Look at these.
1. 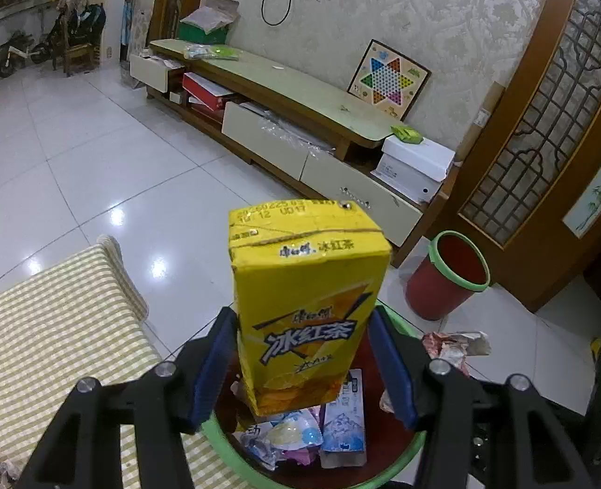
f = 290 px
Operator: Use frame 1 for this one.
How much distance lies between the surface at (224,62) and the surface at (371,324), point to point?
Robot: 1398 millimetres.
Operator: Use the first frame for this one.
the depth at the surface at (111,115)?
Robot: 1321 millimetres.
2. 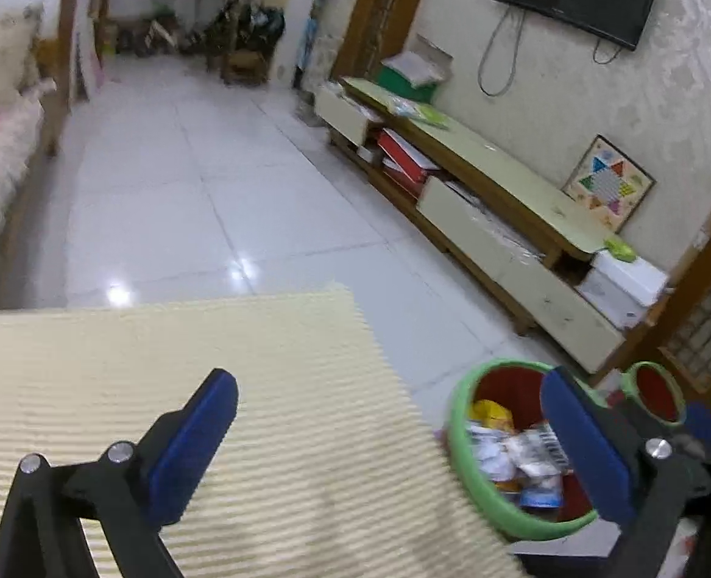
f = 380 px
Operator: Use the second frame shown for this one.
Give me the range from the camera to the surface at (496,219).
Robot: 1255 millimetres.
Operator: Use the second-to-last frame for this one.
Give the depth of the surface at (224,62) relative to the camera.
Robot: 1125 millimetres.
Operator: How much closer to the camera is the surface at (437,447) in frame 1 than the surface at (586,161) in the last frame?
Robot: 1160 millimetres.
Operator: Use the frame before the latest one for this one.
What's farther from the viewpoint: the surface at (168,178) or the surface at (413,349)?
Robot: The surface at (168,178).
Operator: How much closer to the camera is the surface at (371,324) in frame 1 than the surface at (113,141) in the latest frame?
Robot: 1430 millimetres.
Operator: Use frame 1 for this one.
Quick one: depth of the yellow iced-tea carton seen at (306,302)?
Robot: 95 millimetres.
